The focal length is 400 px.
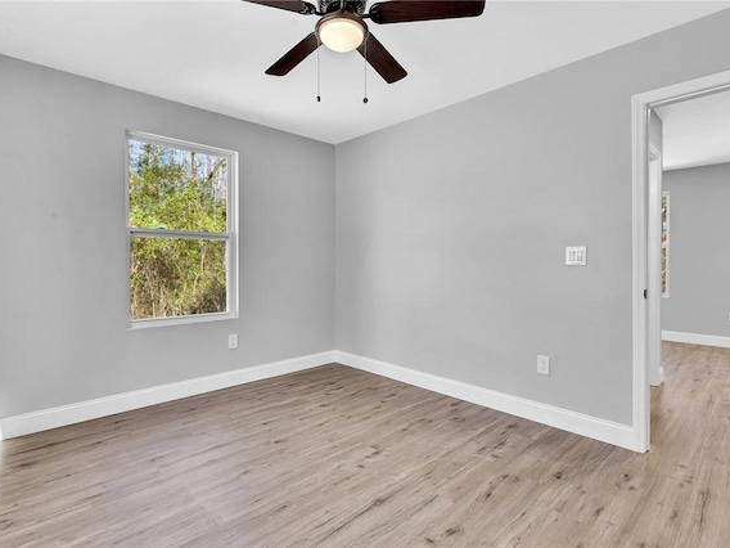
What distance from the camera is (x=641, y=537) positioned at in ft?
5.36

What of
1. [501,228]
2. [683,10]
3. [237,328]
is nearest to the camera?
[683,10]

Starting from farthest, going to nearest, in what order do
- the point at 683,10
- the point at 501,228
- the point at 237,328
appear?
the point at 237,328 → the point at 501,228 → the point at 683,10

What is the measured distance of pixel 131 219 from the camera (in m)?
3.17

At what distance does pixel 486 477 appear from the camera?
6.90 feet

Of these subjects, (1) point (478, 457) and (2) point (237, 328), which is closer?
(1) point (478, 457)

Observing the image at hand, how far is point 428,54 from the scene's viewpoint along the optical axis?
8.34ft

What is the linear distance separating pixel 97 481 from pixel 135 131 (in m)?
2.46

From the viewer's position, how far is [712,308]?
17.5ft

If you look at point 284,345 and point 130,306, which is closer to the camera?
point 130,306

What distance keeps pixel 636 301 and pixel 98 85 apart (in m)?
3.97

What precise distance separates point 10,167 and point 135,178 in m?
0.74

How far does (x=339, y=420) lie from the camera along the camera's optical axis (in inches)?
114

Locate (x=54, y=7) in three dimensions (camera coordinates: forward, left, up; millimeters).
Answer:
(2137, 1643, 1414)

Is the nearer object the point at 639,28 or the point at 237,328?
the point at 639,28

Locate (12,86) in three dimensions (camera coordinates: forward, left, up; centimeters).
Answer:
(263, 230, 122)

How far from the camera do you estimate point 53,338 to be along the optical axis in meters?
2.79

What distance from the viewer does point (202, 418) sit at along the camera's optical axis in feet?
9.63

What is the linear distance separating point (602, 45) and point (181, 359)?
12.6 feet

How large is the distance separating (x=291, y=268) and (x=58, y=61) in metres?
2.37

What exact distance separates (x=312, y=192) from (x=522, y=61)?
241 cm

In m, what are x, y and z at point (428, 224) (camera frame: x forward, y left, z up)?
(3.59, -0.58, 0.45)

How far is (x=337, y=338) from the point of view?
4542 mm
